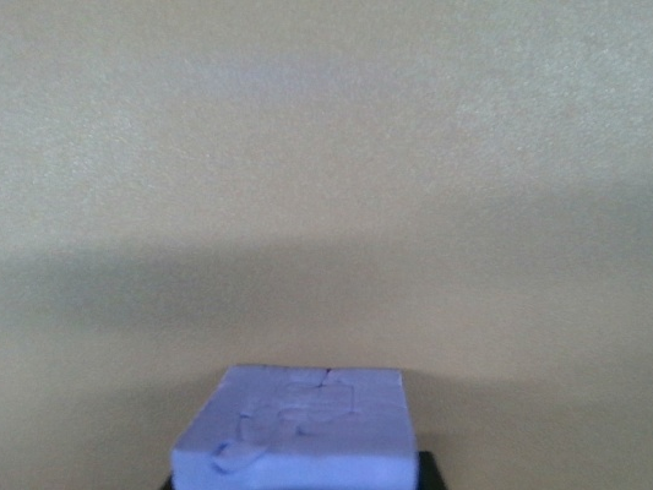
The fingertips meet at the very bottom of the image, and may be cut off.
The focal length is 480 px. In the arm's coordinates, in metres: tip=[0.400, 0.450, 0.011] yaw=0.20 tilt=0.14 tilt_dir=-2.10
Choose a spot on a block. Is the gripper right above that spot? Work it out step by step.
Block: pixel (295, 462)
Going straight down, the gripper lands at: (309, 468)
Gap right in the image ≈ 0.004 m
Gap up in the image ≈ 0.030 m
Image right, in the arm's axes = (cos(yaw), sin(yaw)) = (cos(0.20), sin(0.20)) = (0.980, 0.199)
Image up, in the arm's axes = (-sin(yaw), cos(yaw)) = (-0.199, 0.980)
Move = gap right × image right + gap up × image up = 0.004 × (0.980, 0.199) + 0.030 × (-0.199, 0.980) = (-0.002, 0.030) m
Goal = tip + move = (0.400, 0.450) + (-0.002, 0.030) = (0.398, 0.480) m
Length of the move = √((-0.002)² + 0.030²) = 0.030 m
Lined up (within 0.02 m)? 0.030 ≥ 0.02, so no
